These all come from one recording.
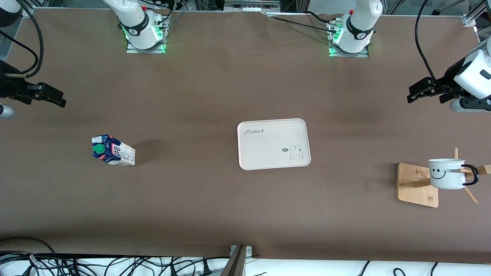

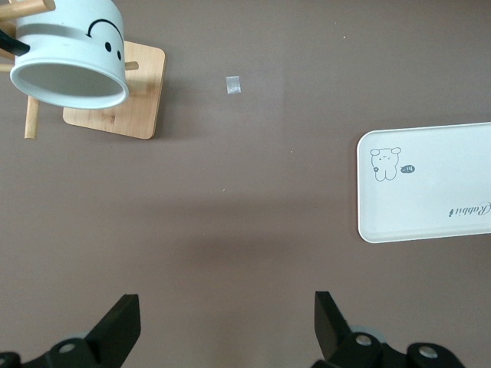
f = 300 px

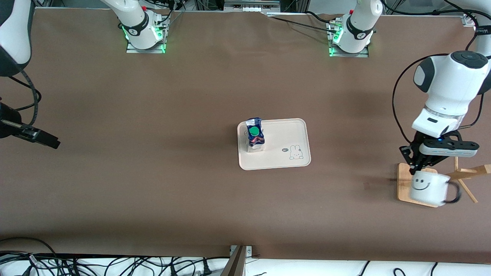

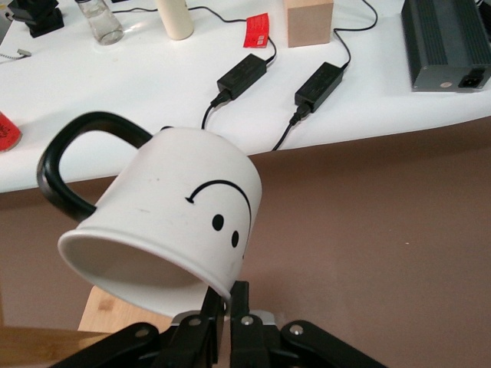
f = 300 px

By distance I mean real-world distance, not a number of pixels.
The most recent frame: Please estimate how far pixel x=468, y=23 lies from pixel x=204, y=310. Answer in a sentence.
That's roughly 28.2 inches.
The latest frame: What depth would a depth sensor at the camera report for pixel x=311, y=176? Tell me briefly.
19.8 inches.
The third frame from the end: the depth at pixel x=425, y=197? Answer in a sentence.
It's roughly 22.8 inches from the lens.
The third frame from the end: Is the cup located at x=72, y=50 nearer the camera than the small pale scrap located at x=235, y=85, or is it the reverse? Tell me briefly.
Looks like the cup.
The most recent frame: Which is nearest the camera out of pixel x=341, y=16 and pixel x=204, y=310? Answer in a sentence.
Pixel x=204, y=310 sits closer.
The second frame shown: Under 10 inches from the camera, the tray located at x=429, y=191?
nope
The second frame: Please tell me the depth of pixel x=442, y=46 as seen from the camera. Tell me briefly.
Somewhere near 21.1 inches.
